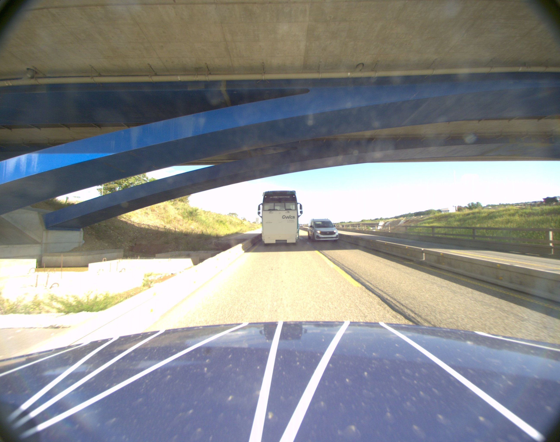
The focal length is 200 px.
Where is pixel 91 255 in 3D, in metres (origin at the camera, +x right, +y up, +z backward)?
(-11.57, -1.98, -12.00)

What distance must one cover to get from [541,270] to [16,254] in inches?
905

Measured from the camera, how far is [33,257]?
11357 mm

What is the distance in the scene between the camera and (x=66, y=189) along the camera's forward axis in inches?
332

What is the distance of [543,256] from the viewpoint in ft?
29.0

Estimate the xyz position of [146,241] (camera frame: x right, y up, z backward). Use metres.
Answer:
(-12.54, -1.73, -18.34)

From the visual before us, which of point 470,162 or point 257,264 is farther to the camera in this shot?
point 470,162

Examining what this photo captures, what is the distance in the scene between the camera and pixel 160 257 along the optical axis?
1374 centimetres

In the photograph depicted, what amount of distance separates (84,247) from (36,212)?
10.5 feet

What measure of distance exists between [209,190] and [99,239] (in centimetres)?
1042

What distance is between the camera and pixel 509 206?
143 ft

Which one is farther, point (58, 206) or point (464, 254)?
point (58, 206)

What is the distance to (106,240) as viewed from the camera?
16306 mm

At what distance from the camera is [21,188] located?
7.43 metres

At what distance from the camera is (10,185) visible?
7.12m

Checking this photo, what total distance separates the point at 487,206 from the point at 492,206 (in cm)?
136

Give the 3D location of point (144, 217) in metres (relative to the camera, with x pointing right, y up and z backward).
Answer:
(-16.46, 0.73, -23.71)

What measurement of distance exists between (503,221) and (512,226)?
3409mm

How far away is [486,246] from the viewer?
37.4 ft

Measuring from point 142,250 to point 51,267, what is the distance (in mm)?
5922

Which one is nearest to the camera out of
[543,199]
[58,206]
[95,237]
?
[95,237]

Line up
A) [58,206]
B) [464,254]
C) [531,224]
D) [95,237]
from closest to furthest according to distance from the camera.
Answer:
[464,254] < [95,237] < [58,206] < [531,224]

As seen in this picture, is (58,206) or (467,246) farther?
(58,206)
